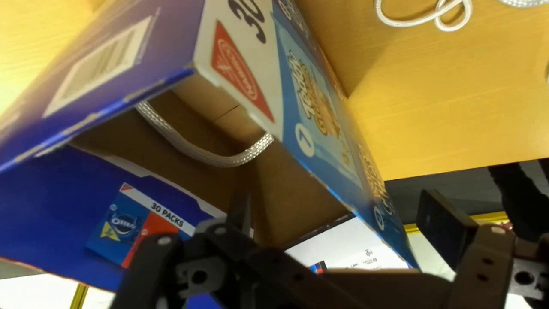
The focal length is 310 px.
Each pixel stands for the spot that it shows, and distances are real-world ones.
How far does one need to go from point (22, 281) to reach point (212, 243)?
3.799 meters

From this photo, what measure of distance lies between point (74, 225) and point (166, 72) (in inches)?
5.83

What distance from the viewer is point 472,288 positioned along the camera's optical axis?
0.079 metres

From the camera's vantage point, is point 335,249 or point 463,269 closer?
point 463,269

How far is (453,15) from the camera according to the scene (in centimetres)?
31.7

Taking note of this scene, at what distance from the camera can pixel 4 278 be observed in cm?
285.3

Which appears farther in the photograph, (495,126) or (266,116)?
(495,126)

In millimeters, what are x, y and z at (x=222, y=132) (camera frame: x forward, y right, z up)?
(407, -69, 30)

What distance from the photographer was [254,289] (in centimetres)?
9.2

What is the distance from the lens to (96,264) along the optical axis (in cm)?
19.5

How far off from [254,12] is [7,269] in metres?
3.654

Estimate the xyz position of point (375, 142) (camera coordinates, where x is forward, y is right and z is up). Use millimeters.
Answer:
(444, 141, 20)

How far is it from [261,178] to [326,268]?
142mm

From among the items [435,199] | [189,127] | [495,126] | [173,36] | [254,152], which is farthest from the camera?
[495,126]

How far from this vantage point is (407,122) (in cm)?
42.1

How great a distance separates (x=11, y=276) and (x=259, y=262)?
3.785 m

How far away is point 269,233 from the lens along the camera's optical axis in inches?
12.88

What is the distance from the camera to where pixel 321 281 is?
8.2 centimetres

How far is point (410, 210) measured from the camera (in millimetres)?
2525

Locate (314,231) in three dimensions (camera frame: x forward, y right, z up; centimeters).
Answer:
(29.0, 3.5, -7.0)

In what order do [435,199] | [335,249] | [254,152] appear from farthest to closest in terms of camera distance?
1. [254,152]
2. [335,249]
3. [435,199]

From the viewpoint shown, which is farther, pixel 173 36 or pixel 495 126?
pixel 495 126

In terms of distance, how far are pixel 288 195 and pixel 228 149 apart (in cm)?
10.5
